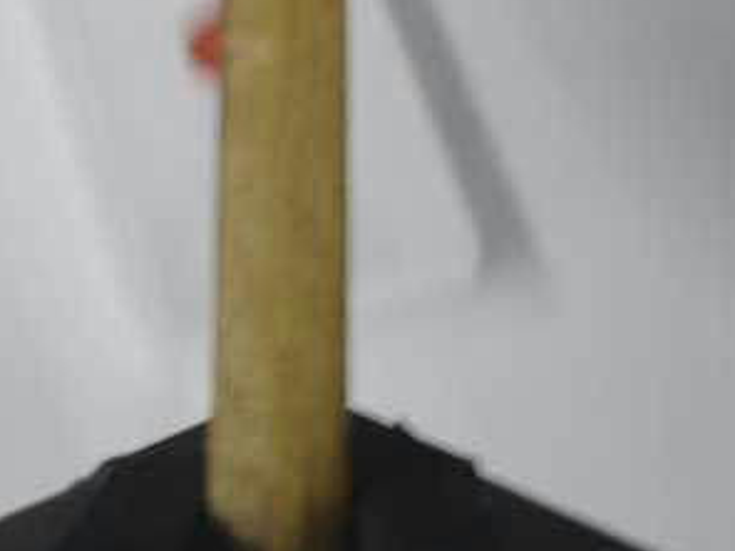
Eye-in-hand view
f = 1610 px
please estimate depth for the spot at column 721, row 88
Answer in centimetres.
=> Close to 33.3 cm.
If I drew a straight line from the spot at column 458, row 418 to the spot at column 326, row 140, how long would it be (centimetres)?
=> Around 18.6 cm.
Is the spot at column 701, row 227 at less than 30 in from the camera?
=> Yes.
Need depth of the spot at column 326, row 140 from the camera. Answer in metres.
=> Looks like 0.124 m.
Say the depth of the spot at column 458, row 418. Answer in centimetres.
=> Estimated at 30.5 cm.
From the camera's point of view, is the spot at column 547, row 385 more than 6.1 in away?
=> Yes.
